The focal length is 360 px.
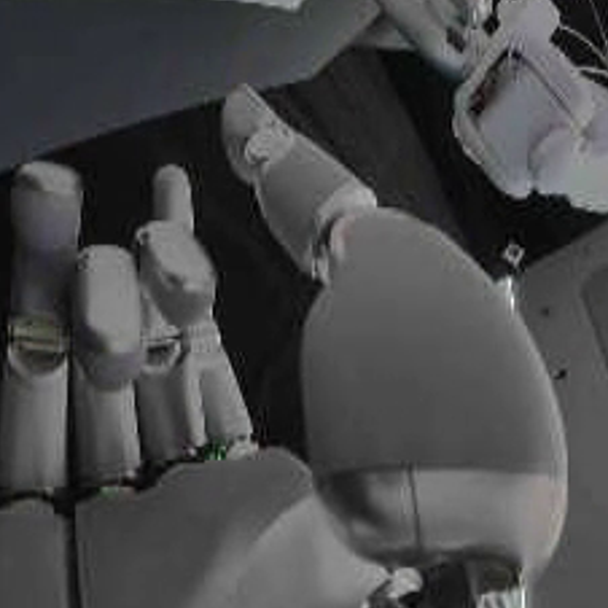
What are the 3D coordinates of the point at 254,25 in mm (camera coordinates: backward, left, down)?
(-369, 53, -259)

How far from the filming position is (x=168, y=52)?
28.9cm

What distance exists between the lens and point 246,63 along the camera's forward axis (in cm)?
46.0

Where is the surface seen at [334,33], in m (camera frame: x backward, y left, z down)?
(-0.631, -0.070, -0.420)

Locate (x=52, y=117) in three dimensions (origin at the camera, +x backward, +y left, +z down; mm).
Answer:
(-235, 207, -120)

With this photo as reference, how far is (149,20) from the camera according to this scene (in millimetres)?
227

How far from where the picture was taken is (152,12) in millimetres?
221

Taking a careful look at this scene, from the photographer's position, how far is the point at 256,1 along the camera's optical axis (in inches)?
12.25

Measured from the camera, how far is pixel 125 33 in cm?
21.9

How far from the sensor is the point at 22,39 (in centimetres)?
14.6

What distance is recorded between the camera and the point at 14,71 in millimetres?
161

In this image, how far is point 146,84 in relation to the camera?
31.2 cm
